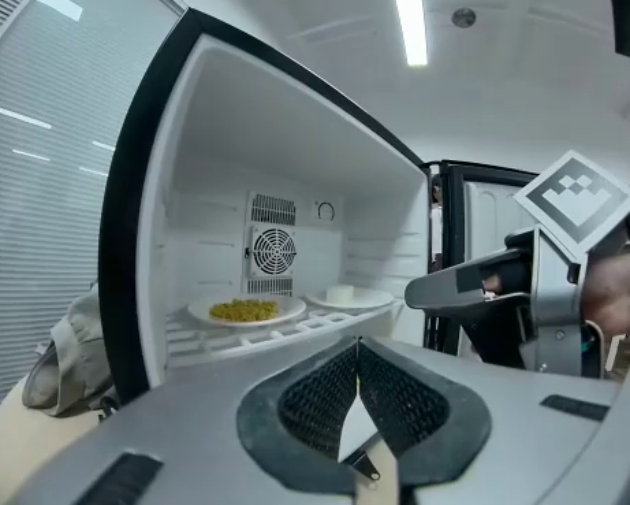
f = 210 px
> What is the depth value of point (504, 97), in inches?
About 61.2 inches from the camera.
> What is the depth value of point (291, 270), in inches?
About 15.7 inches from the camera.
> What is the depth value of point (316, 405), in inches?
About 3.1 inches from the camera.
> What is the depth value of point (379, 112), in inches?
About 98.4 inches from the camera.
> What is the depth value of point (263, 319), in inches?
About 8.9 inches from the camera.
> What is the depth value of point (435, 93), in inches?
About 80.8 inches from the camera.
